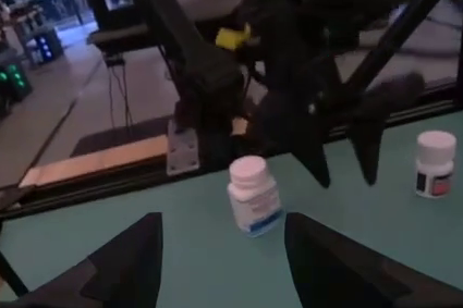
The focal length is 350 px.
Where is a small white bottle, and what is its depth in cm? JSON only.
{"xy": [253, 193], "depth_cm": 37.6}
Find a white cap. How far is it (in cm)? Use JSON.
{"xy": [435, 143], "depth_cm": 35.2}
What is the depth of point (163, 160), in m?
0.58
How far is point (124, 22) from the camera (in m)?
1.16
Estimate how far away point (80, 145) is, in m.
2.41
